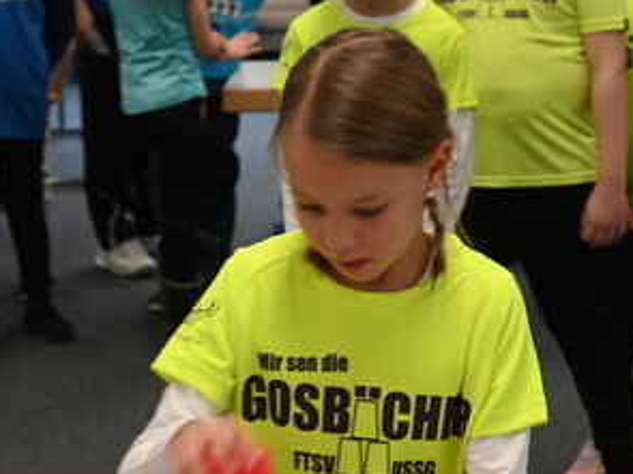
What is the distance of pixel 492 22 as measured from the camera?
3.56 meters

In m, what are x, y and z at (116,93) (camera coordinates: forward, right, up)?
(6.25, -0.64, 0.46)

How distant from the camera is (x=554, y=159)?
12.0 feet

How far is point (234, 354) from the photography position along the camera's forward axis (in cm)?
179

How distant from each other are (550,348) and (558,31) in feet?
6.79

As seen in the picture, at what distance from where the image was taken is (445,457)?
69.9 inches

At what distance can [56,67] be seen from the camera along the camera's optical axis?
581 centimetres

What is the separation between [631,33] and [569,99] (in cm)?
37

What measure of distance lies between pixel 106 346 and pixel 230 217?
1.86 feet

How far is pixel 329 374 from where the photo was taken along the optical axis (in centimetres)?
177

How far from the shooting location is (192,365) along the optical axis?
1763 mm

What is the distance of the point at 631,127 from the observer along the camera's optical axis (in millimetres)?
3893

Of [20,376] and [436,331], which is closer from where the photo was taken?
[436,331]

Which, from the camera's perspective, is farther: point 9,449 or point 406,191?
point 9,449

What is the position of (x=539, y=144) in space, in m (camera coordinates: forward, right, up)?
(3.64, 0.42, 0.17)

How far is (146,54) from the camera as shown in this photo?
556 cm

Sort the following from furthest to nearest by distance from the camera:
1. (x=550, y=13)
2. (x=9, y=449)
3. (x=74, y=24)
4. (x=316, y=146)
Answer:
(x=74, y=24)
(x=9, y=449)
(x=550, y=13)
(x=316, y=146)

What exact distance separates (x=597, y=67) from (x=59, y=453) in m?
1.79

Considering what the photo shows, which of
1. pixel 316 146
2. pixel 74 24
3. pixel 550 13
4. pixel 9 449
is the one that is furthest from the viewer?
pixel 74 24

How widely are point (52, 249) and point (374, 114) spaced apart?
18.0 ft

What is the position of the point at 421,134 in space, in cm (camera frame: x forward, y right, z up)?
(166, 9, 9)

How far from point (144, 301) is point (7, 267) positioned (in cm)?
79
